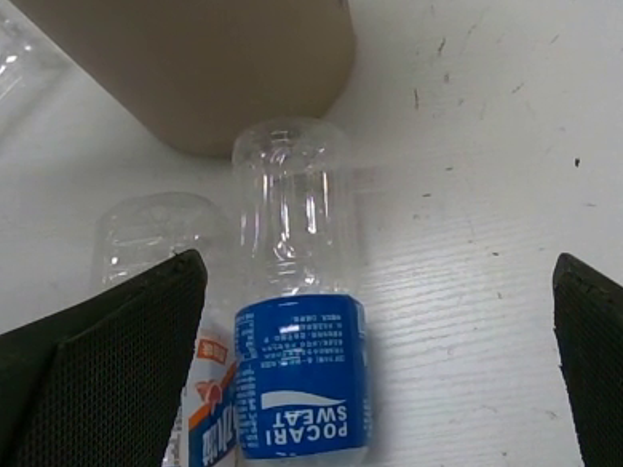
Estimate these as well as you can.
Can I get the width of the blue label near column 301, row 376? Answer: approximately 59 mm
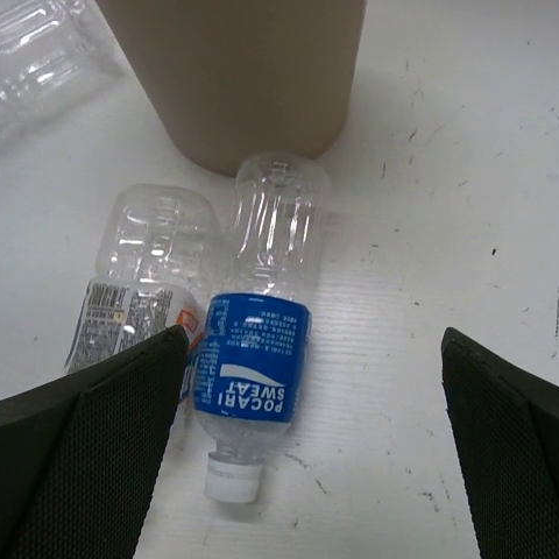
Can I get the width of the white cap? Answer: approximately 29 mm
